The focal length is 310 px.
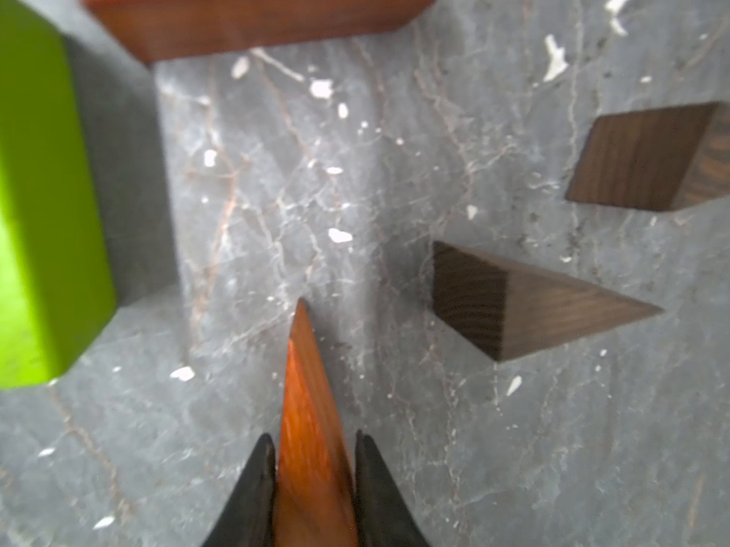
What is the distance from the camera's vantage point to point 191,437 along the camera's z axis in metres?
0.091

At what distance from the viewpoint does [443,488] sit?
0.472 ft

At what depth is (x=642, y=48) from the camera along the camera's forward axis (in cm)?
10.8

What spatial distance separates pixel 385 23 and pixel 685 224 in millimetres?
146

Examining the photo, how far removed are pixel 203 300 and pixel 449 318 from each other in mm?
73

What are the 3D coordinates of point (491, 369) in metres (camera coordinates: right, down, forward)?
(0.048, 0.036, 0.130)

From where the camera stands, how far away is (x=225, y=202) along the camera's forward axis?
0.075 metres

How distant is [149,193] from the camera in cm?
6.8

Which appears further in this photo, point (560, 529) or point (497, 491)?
point (560, 529)

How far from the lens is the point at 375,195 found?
90mm

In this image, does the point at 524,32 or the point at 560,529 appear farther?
the point at 560,529

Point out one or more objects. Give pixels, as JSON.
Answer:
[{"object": "orange wedge", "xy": [309, 388]}]

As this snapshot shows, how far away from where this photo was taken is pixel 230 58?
0.218ft

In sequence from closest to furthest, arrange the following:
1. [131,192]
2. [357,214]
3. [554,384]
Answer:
[131,192], [357,214], [554,384]

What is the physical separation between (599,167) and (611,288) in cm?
5.7

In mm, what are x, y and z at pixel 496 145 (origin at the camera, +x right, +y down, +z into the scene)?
(38, -36, 100)

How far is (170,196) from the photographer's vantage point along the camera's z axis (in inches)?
2.73

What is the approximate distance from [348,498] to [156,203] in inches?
3.24
